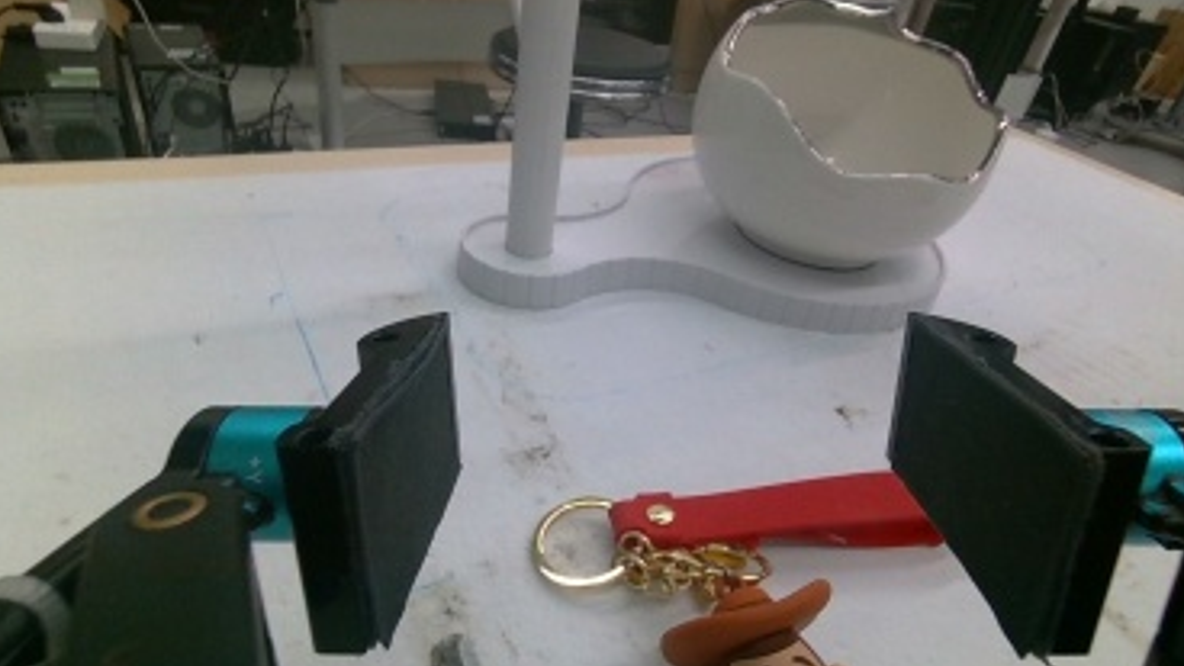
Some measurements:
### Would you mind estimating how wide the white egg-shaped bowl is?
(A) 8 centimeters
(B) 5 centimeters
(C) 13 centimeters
C

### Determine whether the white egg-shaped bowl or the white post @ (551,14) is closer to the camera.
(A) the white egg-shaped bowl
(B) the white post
B

